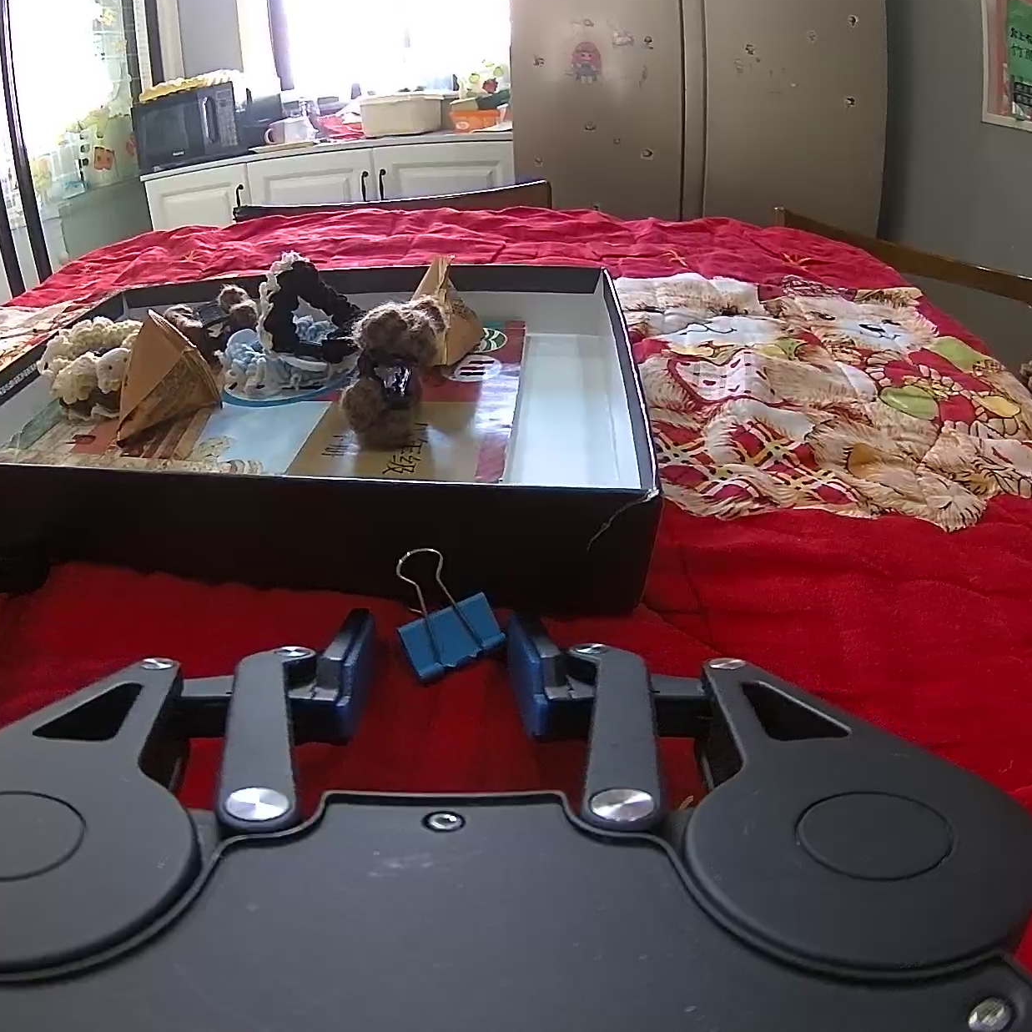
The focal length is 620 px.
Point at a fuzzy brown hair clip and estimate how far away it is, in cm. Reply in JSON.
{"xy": [397, 337], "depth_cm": 23.0}
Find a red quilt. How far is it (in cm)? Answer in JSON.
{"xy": [935, 641], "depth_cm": 14.4}
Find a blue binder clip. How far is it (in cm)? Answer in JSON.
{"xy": [462, 631], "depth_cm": 15.3}
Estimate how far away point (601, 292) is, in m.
0.329
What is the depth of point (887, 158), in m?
1.110
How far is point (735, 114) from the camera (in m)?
1.129
